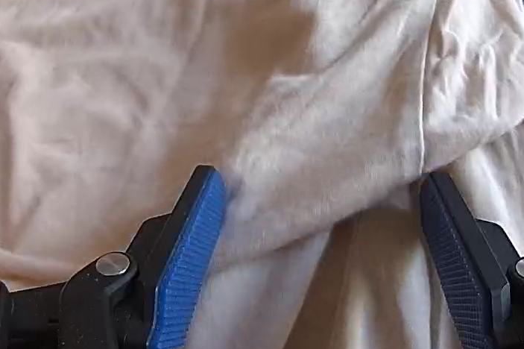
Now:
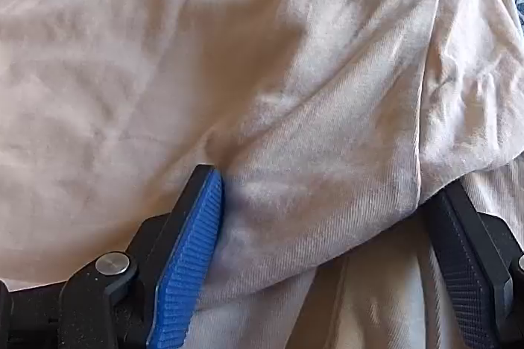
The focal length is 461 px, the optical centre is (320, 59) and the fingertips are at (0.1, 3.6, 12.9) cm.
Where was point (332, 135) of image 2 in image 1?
[344, 105]
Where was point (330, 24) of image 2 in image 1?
[340, 8]
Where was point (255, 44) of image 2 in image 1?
[273, 31]
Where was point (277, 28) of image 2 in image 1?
[292, 15]
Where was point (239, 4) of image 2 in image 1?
out of view
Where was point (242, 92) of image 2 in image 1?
[262, 75]
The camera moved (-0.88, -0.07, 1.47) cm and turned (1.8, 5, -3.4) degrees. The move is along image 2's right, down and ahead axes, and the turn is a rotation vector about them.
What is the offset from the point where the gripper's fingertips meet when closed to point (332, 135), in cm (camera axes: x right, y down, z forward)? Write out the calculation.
In image 1: (344, 105)
Lens distortion: small
With the camera's turn undone = (344, 105) rotated by (-1.8, -5, 3.4) degrees = (301, 120)
Disparity in x = 301 - 332 = -31 px
Pixels from centre = 301 - 320 = -19 px
Depth = (focal length · move right - pixels from centre · move ahead) / disparity = (461 · (-0.88) - (-19) · 1.47) / (-31) = (-405.68 - (-27.93)) / (-31) = -377.75 / (-31) = 12.2 cm
Right of the camera = (x - centre x) · depth / focal length = (332 - 320) · 12.2 / 461 = 0.3 cm
Down from the camera = (y - centre y) · depth / focal length = (135 - 59) · 12.2 / 461 = 2.0 cm
Offset = (right, down, depth) - fingertips = (0.3, 2.0, 12.2) - (0.1, 3.6, 12.9) = (0.2, -1.6, -0.7) cm
Is that point where the fingertips would close? maybe
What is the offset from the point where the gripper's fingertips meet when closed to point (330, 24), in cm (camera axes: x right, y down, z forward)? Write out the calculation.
In image 1: (340, 8)
Lens distortion: small
With the camera's turn undone = (340, 8) rotated by (-1.8, -5, 3.4) degrees = (302, 23)
Disparity in x = 302 - 330 = -28 px
Pixels from centre = 302 - 320 = -18 px
Depth = (focal length · move right - pixels from centre · move ahead) / disparity = (461 · (-0.88) - (-18) · 1.47) / (-28) = (-405.68 - (-26.46)) / (-28) = -379.22 / (-28) = 13.5 cm
Right of the camera = (x - centre x) · depth / focal length = (330 - 320) · 13.5 / 461 = 0.3 cm
Down from the camera = (y - centre y) · depth / focal length = (24 - 59) · 13.5 / 461 = -1.0 cm
Offset = (right, down, depth) - fingertips = (0.3, -1.0, 13.5) - (0.1, 3.6, 12.9) = (0.2, -4.6, 0.6) cm
Is that point where the fingertips would close? no
